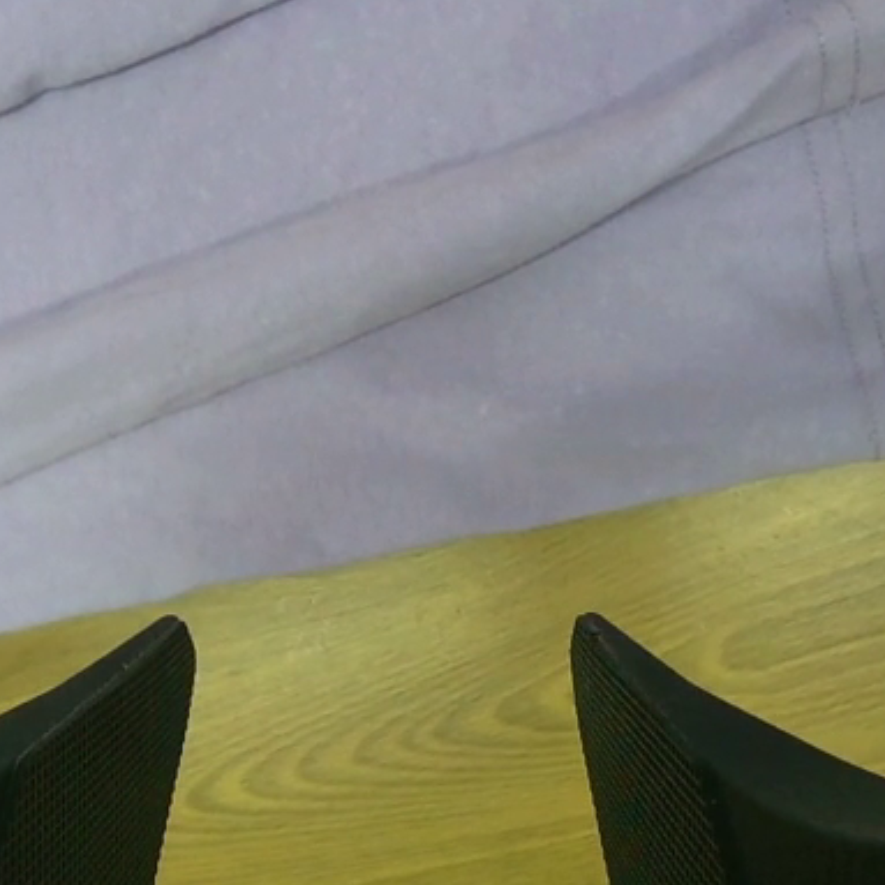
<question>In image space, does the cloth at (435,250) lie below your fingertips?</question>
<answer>no</answer>
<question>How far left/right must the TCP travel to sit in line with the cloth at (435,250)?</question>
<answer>right by 1.3 cm</answer>
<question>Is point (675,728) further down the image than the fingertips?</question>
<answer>yes</answer>
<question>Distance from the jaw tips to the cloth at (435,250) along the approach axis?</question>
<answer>11.8 cm</answer>
